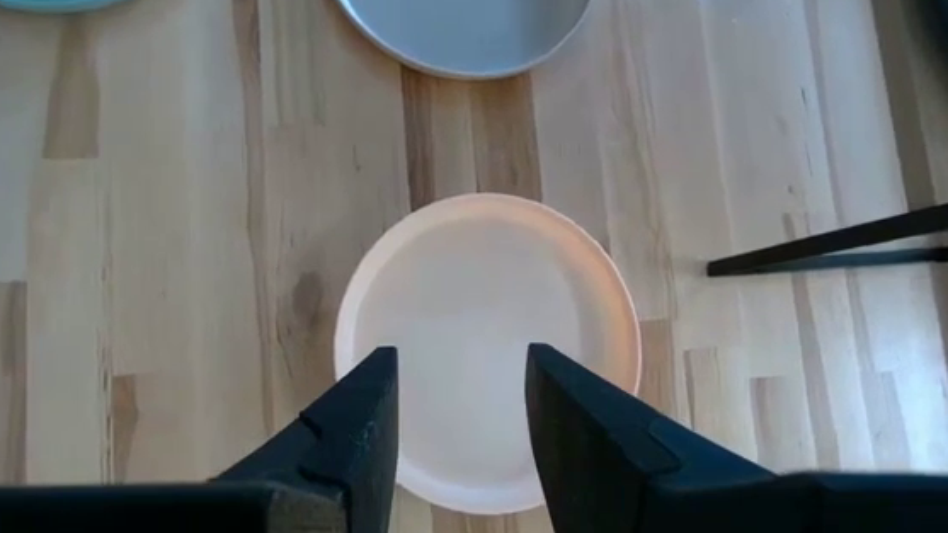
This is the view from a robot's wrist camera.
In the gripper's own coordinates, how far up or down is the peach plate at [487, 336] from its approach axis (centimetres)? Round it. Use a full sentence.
For the arm to point straight at the peach plate at [487, 336], its up/down shift in gripper coordinates is 10 centimetres down.

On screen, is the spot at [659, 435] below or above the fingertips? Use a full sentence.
In the picture, the spot at [659, 435] is below the fingertips.

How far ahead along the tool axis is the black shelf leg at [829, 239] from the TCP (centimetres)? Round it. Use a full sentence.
The remaining forward travel before the fingers are even with the black shelf leg at [829, 239] is 17 centimetres.

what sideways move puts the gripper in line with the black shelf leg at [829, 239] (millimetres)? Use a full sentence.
Lining my fingers up with the black shelf leg at [829, 239] takes a sideways move of 201 millimetres to the right.

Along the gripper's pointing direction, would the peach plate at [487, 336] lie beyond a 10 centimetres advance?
Yep

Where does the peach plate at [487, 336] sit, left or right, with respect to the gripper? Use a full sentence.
To line up with the peach plate at [487, 336], the gripper must shift right.

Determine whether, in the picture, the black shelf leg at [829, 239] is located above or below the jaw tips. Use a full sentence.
The black shelf leg at [829, 239] appears above the jaw tips in the picture.

